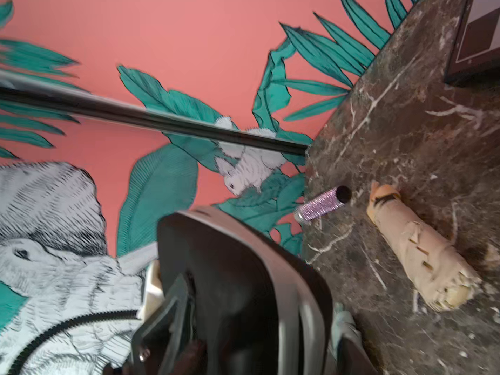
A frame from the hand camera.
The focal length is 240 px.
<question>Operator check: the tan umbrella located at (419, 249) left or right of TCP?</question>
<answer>right</answer>
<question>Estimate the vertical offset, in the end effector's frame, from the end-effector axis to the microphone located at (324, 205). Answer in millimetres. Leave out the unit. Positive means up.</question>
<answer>-138</answer>
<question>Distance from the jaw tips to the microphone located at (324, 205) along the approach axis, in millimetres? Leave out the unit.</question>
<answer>399</answer>
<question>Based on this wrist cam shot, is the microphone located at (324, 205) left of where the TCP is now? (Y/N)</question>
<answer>N</answer>
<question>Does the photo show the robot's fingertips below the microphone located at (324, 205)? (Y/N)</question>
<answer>Y</answer>
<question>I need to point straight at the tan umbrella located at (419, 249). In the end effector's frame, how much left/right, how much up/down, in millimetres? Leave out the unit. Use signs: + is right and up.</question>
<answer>(152, -58)</answer>
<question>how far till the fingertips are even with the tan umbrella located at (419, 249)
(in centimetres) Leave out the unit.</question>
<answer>13.9</answer>
